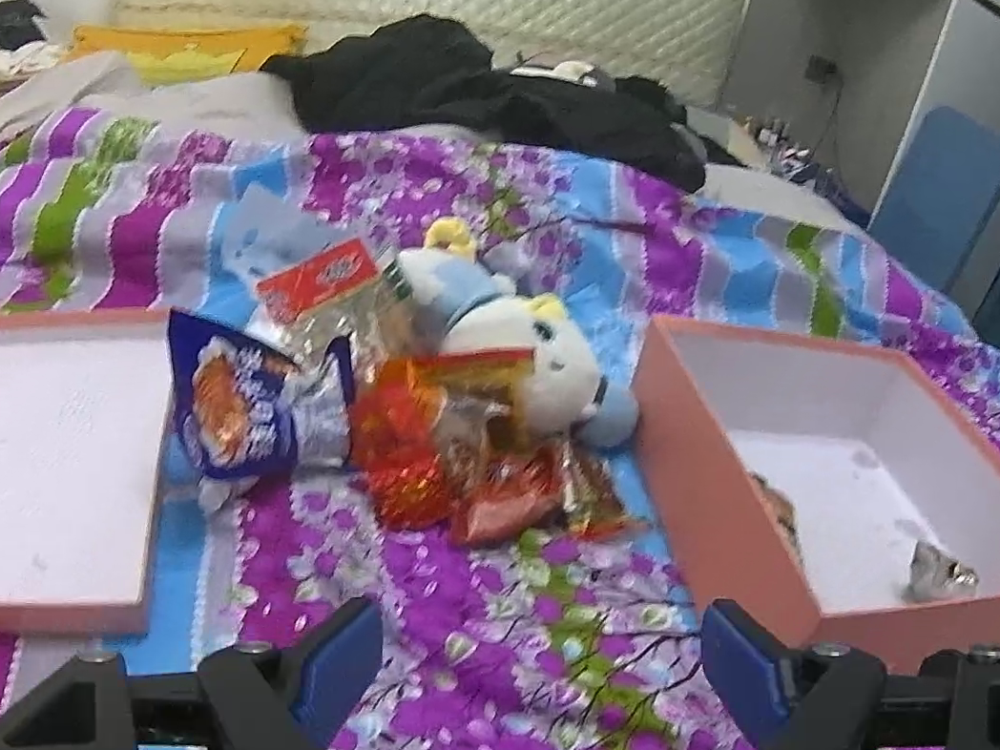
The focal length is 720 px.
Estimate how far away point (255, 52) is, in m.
1.447
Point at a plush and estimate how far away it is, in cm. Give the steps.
Location: (468, 305)
Edge pixels: (407, 250), (629, 436)
Span in the image = sqrt((629 - 407)^2 + (436 - 250)^2) = 290 px
Physical span ≈ 25.4 cm
Distance = focal length * physical span / span in the image = 720 * 25.4 / 290 = 63.1 cm
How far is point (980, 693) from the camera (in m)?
0.080
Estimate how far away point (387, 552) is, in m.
0.478
